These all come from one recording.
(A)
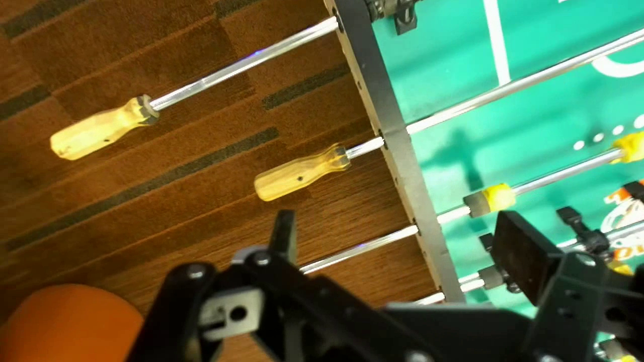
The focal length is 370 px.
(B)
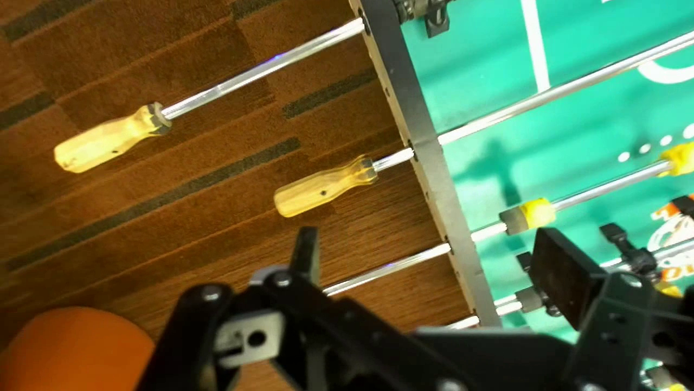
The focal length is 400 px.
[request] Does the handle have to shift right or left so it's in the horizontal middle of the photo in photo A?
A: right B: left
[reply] A: right
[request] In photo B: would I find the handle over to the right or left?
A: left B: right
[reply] A: left
